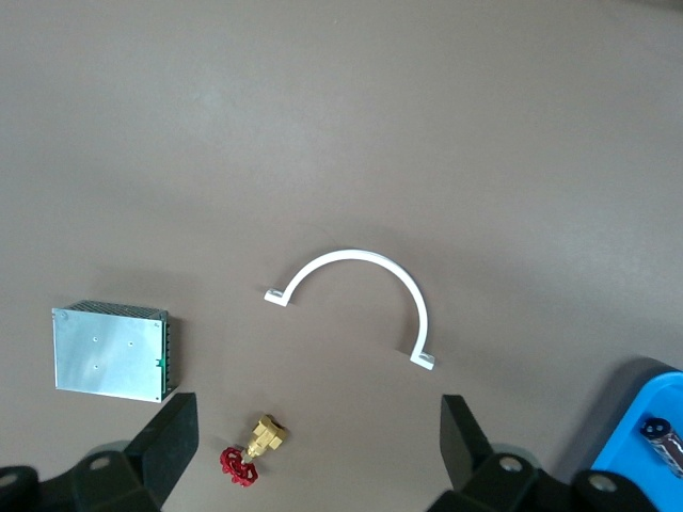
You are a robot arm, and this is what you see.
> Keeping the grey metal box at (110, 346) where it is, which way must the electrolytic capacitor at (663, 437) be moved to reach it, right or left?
left
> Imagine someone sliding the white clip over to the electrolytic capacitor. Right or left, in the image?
right
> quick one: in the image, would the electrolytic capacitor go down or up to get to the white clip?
up
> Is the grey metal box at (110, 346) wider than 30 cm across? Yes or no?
no
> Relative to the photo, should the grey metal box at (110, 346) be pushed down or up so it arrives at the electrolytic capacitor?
down
